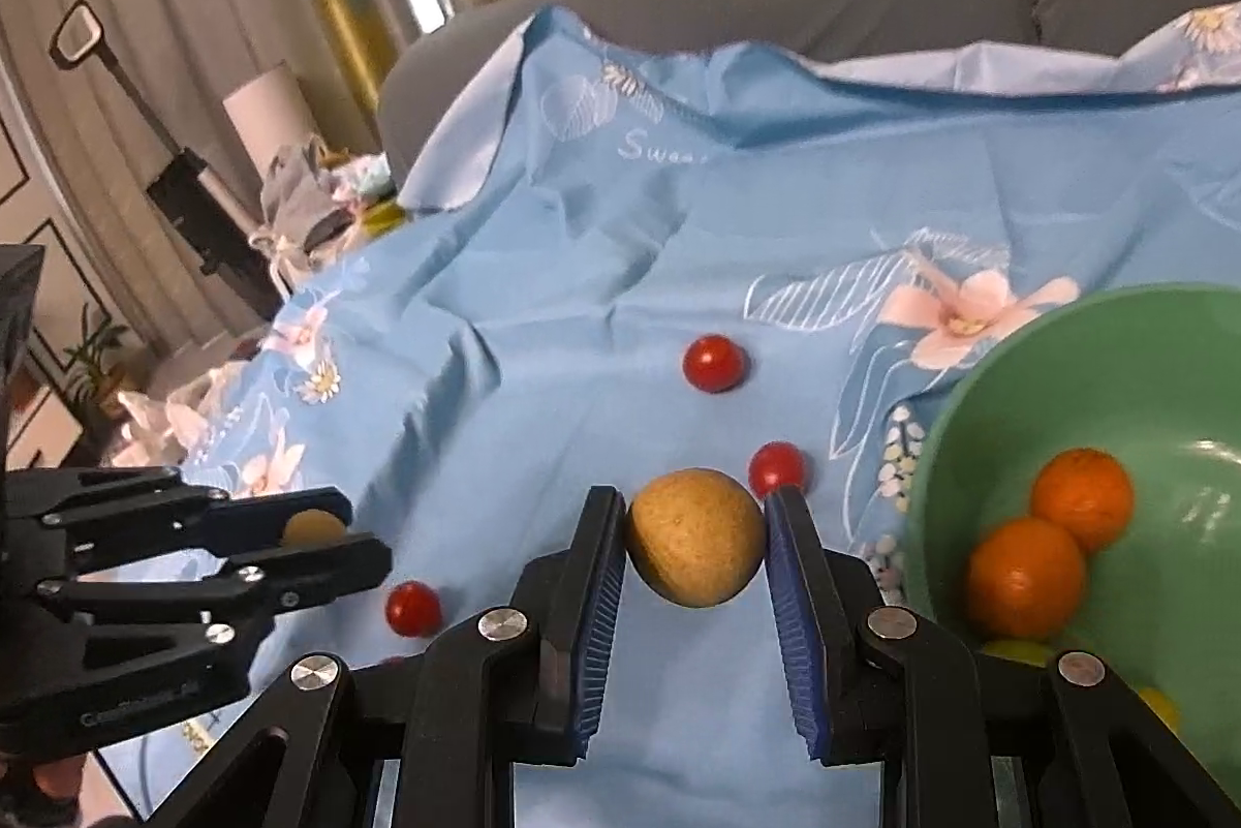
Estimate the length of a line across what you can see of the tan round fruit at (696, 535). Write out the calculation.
Actual size ~ 2.5 cm
Edges: (696, 469), (696, 607)
Size in the image = 607 - 469 = 138 px
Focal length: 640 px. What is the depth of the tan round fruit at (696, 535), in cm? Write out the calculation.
Depth = focal length * actual size / size in the image = 640 * 2.5 / 138 = 11.6 cm
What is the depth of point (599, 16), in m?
0.58
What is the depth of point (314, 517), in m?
0.17
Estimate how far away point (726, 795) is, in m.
0.16
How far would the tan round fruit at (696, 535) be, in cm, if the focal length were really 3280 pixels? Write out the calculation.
Depth = focal length * actual size / size in the image = 3280 * 2.5 / 138 = 59.4 cm
